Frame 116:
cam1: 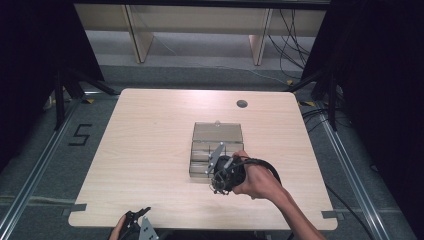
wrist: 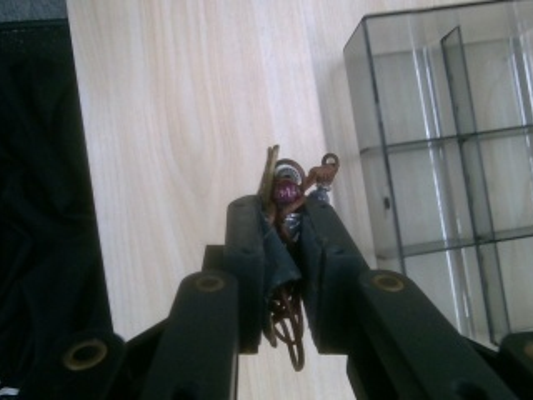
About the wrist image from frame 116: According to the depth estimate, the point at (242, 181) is 8 inches from the camera.
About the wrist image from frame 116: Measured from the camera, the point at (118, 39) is 8 inches away.
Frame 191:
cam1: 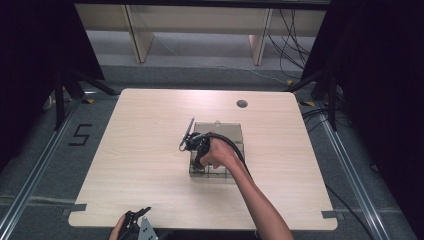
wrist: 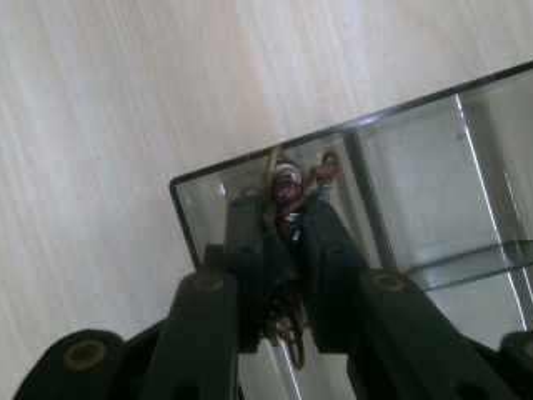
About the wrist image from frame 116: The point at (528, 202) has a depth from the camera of 9 inches.
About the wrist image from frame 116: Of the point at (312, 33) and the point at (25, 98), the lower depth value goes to the point at (312, 33).
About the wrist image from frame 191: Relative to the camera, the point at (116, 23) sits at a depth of 6 inches.
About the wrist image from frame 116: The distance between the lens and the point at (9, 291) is 11 inches.
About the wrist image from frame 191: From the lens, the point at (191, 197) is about 6 inches away.
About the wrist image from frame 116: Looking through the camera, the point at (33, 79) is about 12 inches away.
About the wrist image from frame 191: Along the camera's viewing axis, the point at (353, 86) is 6 inches out.
